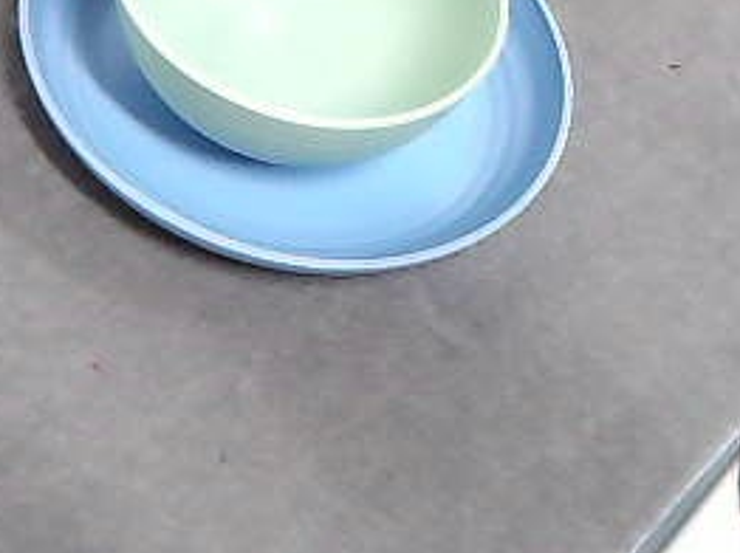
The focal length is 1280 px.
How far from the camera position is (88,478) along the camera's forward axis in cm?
36.9

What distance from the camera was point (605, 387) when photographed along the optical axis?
1.424 ft

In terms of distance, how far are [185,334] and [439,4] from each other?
154mm

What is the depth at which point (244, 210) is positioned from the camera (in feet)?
1.390

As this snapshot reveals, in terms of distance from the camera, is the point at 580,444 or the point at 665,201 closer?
the point at 580,444

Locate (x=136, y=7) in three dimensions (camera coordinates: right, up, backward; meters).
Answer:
(-0.074, 0.085, -0.396)

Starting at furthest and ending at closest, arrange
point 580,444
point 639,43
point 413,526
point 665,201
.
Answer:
point 639,43
point 665,201
point 580,444
point 413,526

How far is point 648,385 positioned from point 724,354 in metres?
0.034

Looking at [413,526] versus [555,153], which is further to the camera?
[555,153]

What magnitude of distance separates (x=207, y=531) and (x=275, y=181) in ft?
0.401

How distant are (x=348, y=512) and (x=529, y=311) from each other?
10.1cm

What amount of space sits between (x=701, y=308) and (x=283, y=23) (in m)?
0.181

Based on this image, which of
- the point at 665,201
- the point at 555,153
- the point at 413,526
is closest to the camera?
the point at 413,526

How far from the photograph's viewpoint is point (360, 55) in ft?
1.518

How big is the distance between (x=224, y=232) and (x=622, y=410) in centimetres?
14.2

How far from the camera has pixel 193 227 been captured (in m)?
0.394

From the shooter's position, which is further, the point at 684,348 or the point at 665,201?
the point at 665,201

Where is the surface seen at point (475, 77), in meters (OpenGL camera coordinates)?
(0.034, 0.064, -0.410)

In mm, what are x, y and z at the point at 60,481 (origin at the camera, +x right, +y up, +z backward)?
(-88, -58, -366)

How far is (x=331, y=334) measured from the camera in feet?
1.367

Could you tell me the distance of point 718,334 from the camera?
0.459 metres

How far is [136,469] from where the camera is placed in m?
0.374

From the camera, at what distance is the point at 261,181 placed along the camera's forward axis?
0.432m
